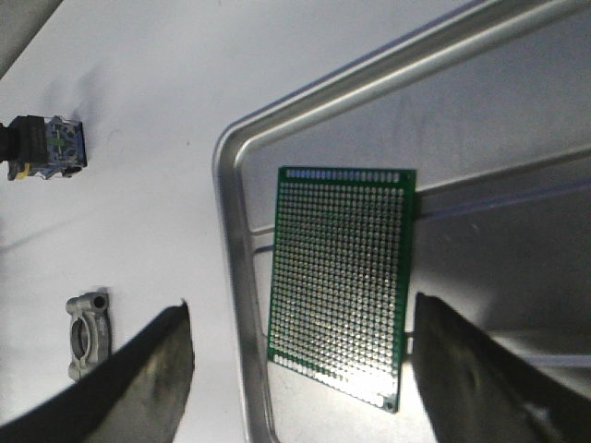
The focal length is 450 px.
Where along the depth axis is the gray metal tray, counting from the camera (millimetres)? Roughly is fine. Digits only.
130
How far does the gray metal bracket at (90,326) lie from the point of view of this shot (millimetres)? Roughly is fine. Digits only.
279
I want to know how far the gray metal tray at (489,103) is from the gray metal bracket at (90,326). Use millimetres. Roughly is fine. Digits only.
254
